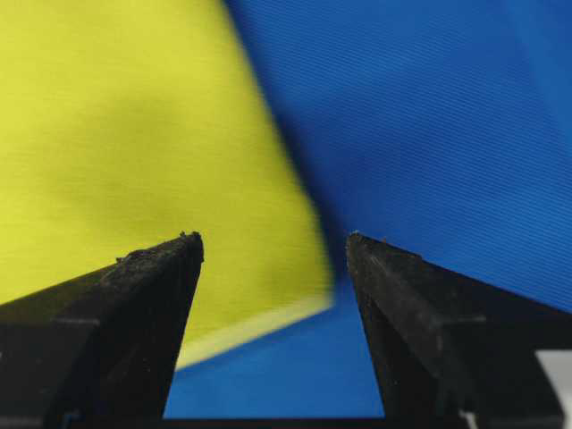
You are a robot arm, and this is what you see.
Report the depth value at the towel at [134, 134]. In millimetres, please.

229 millimetres

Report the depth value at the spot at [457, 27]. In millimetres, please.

241 millimetres

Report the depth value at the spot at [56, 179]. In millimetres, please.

226 millimetres

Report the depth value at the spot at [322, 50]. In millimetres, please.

241 millimetres

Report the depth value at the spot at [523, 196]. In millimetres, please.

228 millimetres

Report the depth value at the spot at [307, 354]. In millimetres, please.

226 millimetres

